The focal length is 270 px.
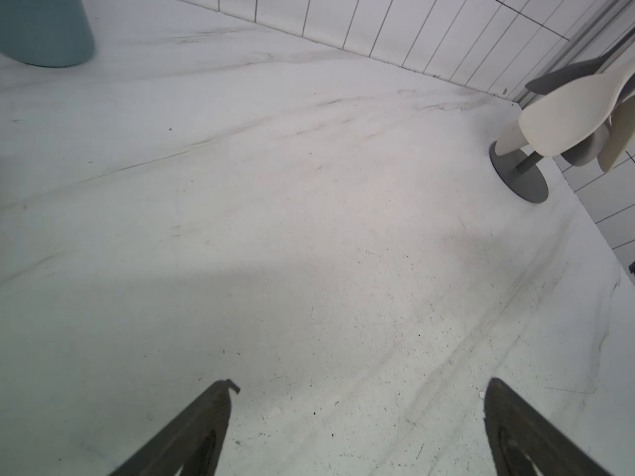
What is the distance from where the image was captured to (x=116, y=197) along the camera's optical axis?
236mm

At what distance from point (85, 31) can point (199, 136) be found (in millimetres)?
122

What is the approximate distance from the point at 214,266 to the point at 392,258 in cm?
18.0

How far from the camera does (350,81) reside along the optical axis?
42.1cm

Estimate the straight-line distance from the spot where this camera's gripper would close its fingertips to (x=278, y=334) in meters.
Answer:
0.14

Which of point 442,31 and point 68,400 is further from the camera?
point 442,31

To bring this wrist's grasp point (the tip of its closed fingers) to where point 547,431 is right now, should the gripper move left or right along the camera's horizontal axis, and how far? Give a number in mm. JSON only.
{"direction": "right", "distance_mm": 48}

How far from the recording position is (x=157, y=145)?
0.27 m

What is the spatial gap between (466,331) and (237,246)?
25.5 cm

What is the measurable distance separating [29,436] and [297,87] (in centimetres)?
38.3

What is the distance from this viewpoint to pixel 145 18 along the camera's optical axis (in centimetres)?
33.5

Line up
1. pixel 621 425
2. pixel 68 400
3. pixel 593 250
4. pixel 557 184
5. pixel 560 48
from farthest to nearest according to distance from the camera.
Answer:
1. pixel 560 48
2. pixel 557 184
3. pixel 593 250
4. pixel 621 425
5. pixel 68 400

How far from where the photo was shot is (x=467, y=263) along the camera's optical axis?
326mm

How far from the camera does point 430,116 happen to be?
0.45 meters

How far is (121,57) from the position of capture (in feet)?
0.98

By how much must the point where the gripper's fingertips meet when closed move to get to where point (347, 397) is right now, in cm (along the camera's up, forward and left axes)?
(-7.2, 12.4, -1.5)

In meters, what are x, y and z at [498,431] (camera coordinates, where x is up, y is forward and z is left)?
(-0.057, 0.077, -0.056)

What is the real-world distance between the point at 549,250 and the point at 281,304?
1.443 ft

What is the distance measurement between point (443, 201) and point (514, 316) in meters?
0.17

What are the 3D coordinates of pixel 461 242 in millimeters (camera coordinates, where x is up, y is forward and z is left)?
(-6, 341, -195)

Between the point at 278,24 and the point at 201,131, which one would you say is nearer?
the point at 201,131

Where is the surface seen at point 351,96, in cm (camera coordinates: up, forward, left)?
(20.0, 40.2, -5.5)

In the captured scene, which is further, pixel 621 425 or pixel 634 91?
pixel 634 91

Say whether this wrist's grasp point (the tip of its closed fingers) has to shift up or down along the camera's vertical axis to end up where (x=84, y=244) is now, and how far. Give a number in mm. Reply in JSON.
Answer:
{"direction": "up", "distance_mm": 47}

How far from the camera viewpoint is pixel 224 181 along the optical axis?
27.3 cm

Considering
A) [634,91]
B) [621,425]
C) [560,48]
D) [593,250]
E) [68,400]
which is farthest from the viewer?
[560,48]

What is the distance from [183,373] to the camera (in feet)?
0.64
